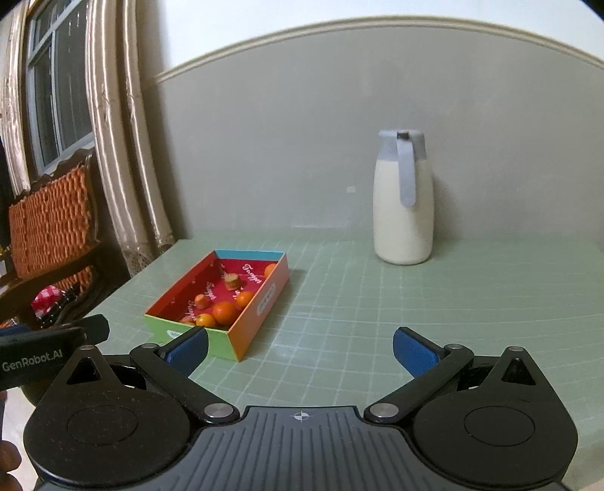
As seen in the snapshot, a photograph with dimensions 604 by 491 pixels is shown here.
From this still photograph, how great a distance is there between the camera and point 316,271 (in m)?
0.577

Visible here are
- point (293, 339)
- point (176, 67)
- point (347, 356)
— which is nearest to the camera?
point (347, 356)

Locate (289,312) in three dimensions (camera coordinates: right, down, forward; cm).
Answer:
(-1.9, 8.6, 46.7)

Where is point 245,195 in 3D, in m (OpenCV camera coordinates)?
(-0.154, -0.179, 0.760)

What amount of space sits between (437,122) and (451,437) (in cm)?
65.5

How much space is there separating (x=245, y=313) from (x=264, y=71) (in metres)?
0.582

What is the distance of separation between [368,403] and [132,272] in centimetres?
85.1

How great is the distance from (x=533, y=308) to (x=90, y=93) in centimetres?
127.7

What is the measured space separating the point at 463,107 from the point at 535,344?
1.653 ft

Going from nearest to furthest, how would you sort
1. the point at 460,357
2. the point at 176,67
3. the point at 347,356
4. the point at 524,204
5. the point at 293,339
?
1. the point at 460,357
2. the point at 347,356
3. the point at 293,339
4. the point at 524,204
5. the point at 176,67

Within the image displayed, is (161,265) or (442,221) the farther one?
(161,265)

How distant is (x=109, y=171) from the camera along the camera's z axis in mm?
688

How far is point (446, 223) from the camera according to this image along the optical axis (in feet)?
2.037

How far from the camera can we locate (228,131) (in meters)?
0.689

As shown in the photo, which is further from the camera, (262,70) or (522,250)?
(262,70)

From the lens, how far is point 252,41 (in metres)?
0.555

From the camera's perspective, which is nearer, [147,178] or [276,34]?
[276,34]

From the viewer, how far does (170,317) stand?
44.9 centimetres

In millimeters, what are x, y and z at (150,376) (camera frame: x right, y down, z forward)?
(-44, 34, 69)

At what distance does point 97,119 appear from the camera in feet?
2.027

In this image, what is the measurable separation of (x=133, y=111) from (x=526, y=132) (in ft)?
3.417

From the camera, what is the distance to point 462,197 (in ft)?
1.901

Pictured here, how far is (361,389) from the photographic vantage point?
0.307 meters
